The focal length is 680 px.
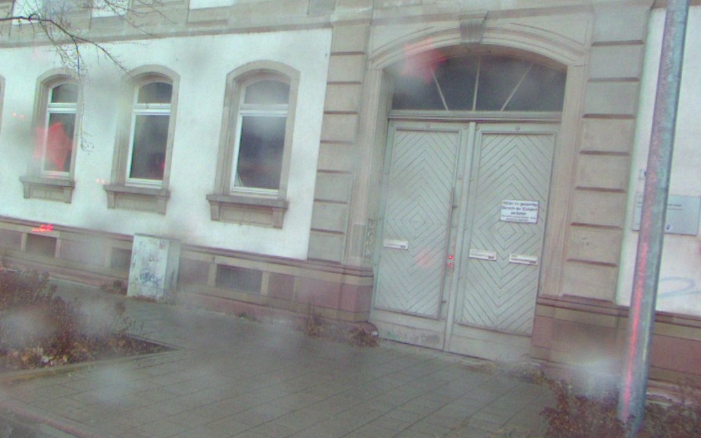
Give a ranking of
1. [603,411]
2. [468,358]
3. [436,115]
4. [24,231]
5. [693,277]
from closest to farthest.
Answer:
[603,411]
[693,277]
[468,358]
[436,115]
[24,231]

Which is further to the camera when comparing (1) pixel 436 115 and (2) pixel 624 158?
(1) pixel 436 115

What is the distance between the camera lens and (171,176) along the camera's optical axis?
1153 cm

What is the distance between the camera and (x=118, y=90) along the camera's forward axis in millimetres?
12269

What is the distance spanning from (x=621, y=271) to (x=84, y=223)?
9.13m

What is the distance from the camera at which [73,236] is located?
490 inches

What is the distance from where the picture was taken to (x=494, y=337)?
9453 mm

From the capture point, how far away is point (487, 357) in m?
9.45

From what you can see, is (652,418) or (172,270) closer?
(652,418)

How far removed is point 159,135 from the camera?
37.9 ft

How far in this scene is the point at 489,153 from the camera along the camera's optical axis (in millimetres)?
9697

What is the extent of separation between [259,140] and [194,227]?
181 cm

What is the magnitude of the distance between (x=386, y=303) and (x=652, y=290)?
138 inches

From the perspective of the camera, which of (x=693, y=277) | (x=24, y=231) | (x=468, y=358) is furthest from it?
(x=24, y=231)

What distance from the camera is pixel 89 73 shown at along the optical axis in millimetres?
12574

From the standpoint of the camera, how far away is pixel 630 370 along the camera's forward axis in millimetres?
8271

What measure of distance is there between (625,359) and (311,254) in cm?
434

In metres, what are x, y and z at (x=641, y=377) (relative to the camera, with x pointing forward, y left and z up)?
(8.27, -3.34, -1.78)

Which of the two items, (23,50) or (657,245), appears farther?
(23,50)

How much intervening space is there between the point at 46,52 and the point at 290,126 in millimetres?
6055

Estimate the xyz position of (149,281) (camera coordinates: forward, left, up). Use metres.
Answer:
(11.05, 3.36, -1.00)

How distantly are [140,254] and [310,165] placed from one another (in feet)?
10.9

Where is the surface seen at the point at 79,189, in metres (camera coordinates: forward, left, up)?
(12.54, 5.15, 0.54)
